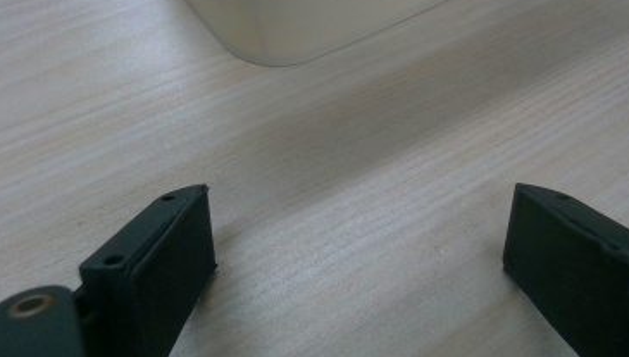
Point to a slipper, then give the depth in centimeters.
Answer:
no slipper visible
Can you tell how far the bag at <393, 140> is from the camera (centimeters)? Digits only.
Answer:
not in this picture
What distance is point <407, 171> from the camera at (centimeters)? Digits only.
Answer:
11.7
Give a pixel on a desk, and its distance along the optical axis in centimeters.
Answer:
<354, 164>, 11.9 cm
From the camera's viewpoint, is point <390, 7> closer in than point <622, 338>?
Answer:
no
